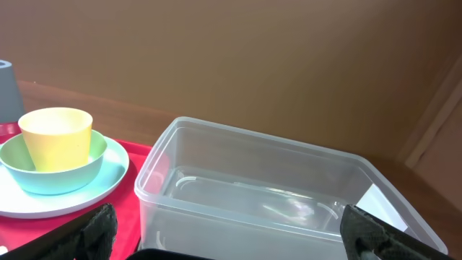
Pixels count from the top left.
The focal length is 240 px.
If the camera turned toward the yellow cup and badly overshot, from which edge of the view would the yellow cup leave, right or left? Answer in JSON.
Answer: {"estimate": "right"}
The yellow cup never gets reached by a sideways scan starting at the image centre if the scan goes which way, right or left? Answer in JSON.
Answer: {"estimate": "right"}
